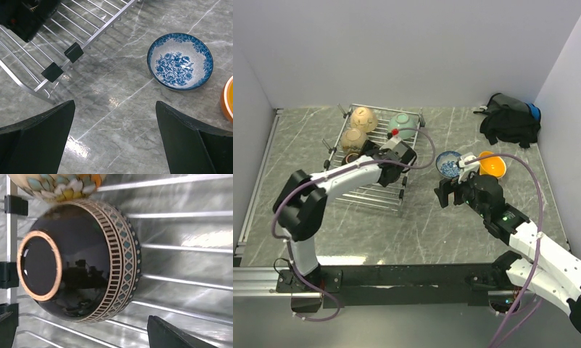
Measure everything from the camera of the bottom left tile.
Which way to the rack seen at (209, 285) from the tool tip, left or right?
Right

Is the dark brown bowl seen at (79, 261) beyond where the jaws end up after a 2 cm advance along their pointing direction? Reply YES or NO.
YES

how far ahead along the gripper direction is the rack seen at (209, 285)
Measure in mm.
49 mm

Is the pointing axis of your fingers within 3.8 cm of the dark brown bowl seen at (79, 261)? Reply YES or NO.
YES

